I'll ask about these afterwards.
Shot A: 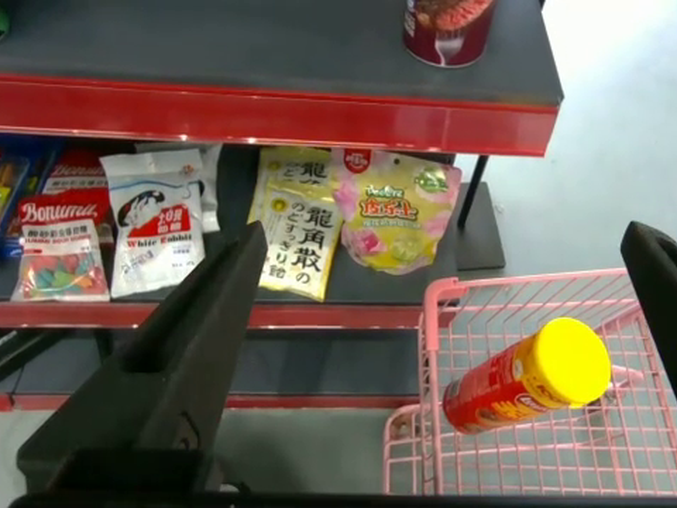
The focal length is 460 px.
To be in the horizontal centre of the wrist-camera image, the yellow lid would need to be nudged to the left.
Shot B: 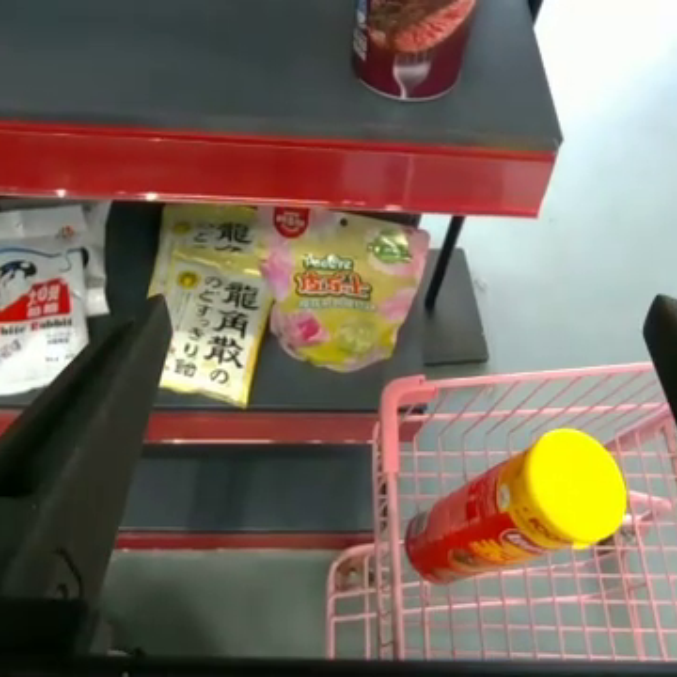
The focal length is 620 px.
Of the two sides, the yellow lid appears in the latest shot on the right.
